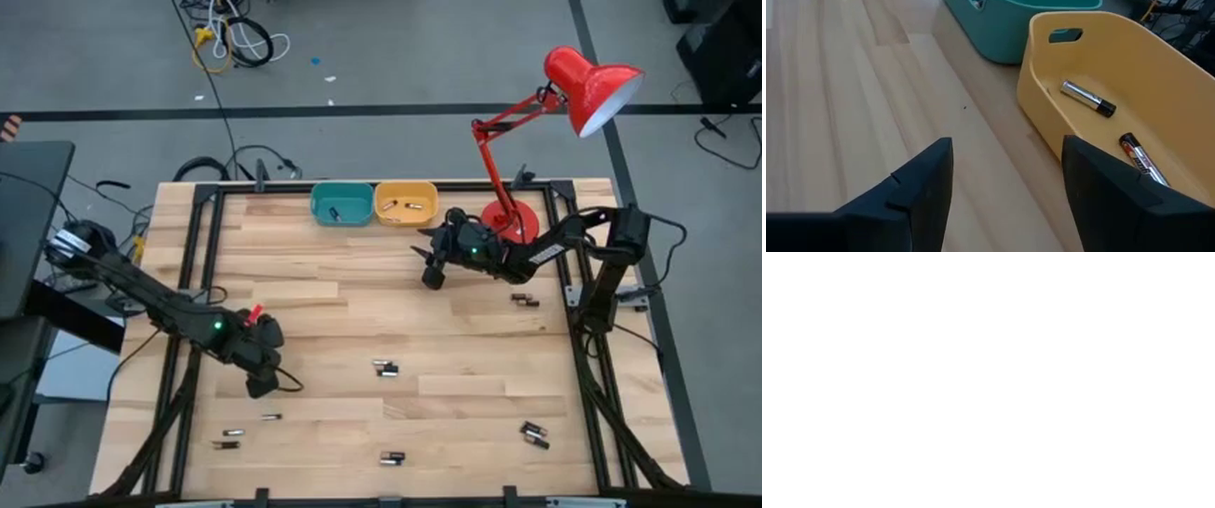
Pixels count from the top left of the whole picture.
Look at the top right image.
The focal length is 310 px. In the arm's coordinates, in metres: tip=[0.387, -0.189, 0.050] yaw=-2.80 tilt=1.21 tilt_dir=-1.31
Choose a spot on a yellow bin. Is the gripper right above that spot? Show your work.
Yellow bin: at (1194, 98)
Going straight down, the gripper lands at: (968, 227)
Offset right in the picture ≈ 0.136 m
Offset up in the picture ≈ 0.074 m
Picture right, in the arm's axes = (cos(yaw), sin(yaw)) = (cos(-2.80), sin(-2.80)) = (-0.942, -0.335)
Picture up, in the arm's axes = (-sin(yaw), cos(yaw)) = (0.335, -0.942)
Move = offset right × picture right + offset up × picture up = 0.136 × (-0.942, -0.335) + 0.074 × (0.335, -0.942) = (-0.103, -0.115) m
Goal = tip + move = (0.387, -0.189) + (-0.103, -0.115) = (0.284, -0.304) m
Length of the move = √((-0.103)² + (-0.115)²) = 0.154 m
Lined up (within 0.02 m)? 0.154 ≥ 0.02, so no
